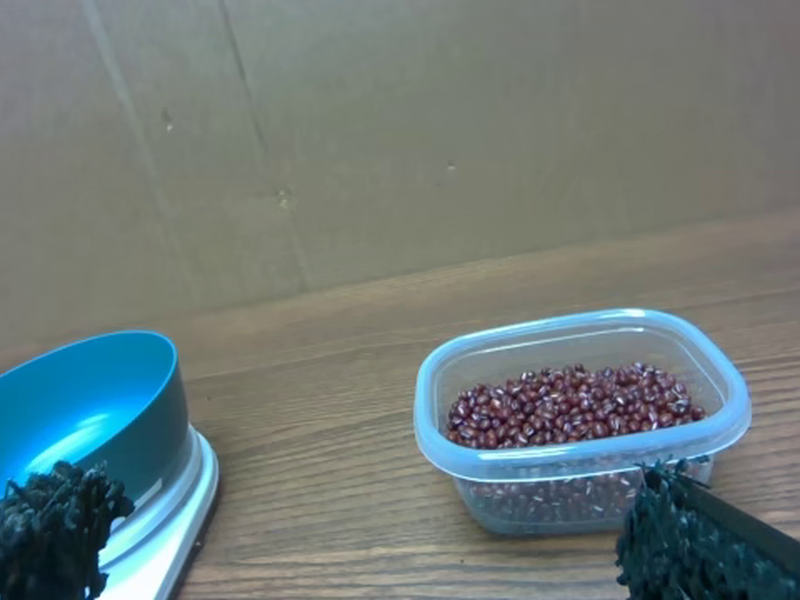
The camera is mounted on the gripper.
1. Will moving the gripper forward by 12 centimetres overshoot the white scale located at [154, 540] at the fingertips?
no
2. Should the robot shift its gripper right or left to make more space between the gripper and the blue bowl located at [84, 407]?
right
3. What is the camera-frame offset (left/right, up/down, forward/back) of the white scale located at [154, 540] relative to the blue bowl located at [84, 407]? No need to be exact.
right 9 centimetres, down 6 centimetres, back 9 centimetres
